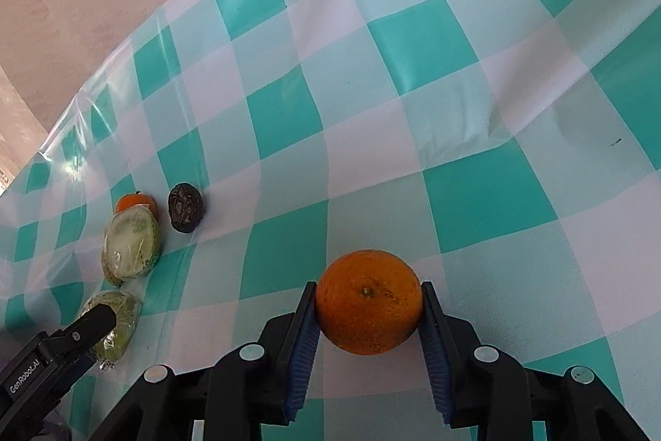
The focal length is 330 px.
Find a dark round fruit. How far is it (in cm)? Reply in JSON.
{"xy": [186, 206], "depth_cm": 22.3}
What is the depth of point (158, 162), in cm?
26.4
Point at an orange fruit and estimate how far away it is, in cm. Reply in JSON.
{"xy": [367, 292], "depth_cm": 9.6}
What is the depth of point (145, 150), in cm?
26.5
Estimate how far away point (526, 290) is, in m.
0.12
